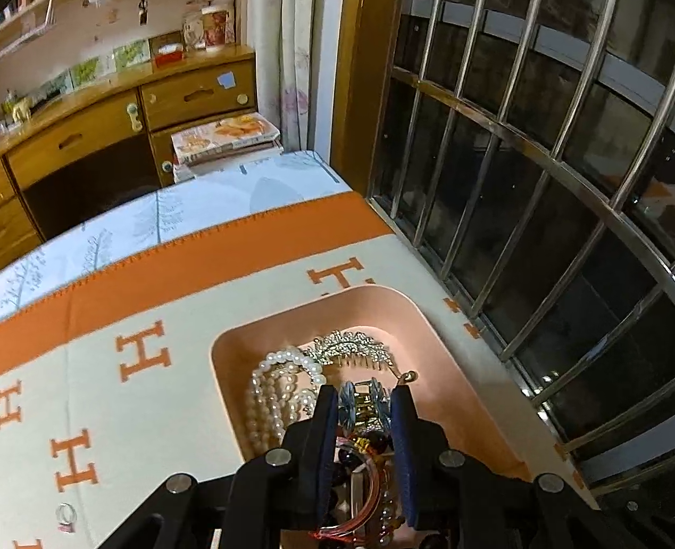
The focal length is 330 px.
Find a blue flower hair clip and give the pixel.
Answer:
(361, 406)

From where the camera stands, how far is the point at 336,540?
12.6cm

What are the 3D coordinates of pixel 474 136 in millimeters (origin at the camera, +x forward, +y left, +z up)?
(522, -241, 257)

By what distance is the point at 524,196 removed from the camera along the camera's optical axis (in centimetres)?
45.8

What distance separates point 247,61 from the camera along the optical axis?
0.777m

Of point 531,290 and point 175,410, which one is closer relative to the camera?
point 175,410

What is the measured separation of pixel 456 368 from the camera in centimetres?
17.1

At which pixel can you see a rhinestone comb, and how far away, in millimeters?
(355, 344), 216 millimeters

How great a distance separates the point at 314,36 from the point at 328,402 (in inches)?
38.00

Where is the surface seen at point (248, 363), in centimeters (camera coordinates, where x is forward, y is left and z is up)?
(20.2, 5.9, -5.7)

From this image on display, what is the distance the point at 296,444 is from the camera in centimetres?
8.5

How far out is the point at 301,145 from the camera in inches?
40.67

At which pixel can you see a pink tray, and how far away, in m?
(439,350), 0.185 m

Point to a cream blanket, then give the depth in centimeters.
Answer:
(111, 410), 18.4 centimeters

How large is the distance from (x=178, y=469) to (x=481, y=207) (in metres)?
0.602

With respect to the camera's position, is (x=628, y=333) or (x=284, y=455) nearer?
(x=284, y=455)

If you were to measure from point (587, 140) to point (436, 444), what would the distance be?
465mm

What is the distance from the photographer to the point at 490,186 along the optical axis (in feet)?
1.725

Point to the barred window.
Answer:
(599, 208)

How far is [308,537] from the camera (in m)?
0.135

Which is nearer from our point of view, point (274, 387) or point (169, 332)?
point (274, 387)

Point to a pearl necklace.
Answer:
[275, 394]

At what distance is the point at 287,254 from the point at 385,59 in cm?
64.0
